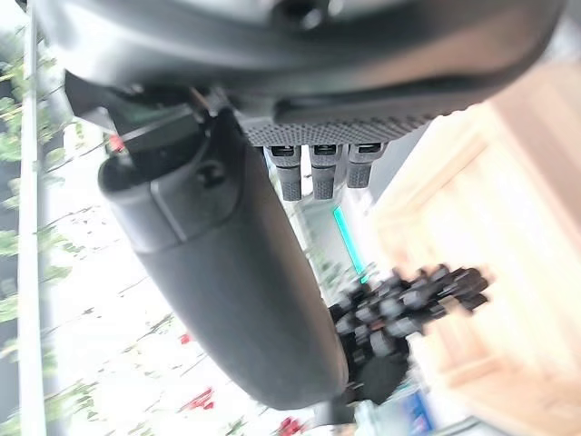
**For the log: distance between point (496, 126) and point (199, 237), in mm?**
303 millimeters

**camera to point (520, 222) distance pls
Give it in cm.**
33.5 centimeters

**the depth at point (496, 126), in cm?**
25.5 centimeters

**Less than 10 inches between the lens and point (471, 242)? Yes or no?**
no

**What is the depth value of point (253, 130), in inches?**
3.0 inches

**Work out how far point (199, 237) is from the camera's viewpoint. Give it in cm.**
6.1 centimeters

